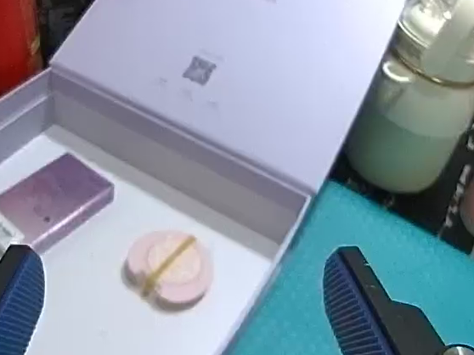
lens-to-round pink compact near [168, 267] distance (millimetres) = 316
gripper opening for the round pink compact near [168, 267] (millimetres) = 54
